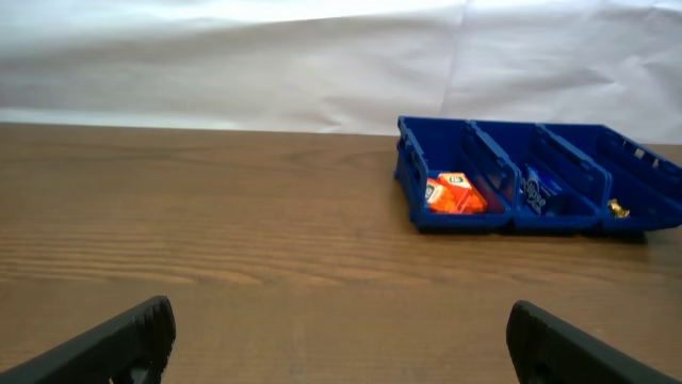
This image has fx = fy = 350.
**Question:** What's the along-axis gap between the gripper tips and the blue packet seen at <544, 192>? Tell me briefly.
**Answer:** Estimated 30 cm.

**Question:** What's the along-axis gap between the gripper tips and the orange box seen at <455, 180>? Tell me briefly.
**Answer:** Estimated 30 cm.

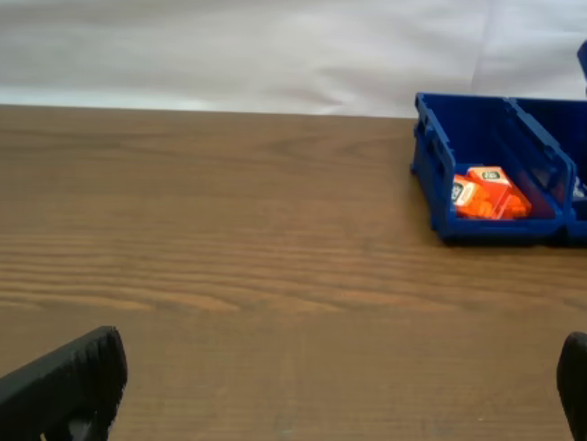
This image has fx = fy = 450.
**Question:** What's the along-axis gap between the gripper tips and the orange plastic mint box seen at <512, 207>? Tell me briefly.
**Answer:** Estimated 28 cm.

